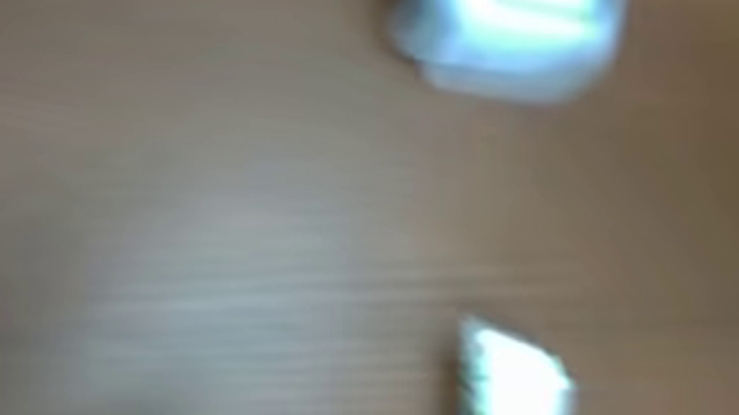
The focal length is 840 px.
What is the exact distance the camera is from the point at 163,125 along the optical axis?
15.39 inches

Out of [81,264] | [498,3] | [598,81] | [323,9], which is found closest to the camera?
[81,264]

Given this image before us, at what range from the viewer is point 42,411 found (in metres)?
0.350

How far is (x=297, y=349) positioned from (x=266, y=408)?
0.101ft

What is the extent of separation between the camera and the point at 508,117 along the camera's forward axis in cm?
45.5

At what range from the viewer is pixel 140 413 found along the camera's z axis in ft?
1.190

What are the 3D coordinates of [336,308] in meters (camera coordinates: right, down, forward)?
(-0.016, 0.049, 0.402)

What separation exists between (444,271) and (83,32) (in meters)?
0.202

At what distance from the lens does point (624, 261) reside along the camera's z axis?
0.464m

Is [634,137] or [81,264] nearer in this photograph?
[81,264]

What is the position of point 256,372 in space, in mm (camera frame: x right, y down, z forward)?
(-52, 76, 383)

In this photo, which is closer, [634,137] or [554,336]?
[554,336]

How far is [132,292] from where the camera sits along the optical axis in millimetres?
371

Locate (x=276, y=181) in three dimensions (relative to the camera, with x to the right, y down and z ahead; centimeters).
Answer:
(-4.3, -1.2, 40.4)

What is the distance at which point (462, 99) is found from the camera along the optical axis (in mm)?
447

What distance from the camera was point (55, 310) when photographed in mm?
360

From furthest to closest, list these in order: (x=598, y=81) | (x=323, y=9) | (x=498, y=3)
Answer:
(x=598, y=81) → (x=323, y=9) → (x=498, y=3)

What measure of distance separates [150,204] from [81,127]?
44 mm

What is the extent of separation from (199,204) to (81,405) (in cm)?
10.2

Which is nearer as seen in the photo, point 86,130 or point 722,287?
point 86,130

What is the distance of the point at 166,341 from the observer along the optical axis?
14.67 inches

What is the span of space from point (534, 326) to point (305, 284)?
0.415 feet

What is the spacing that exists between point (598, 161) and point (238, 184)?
0.204 m
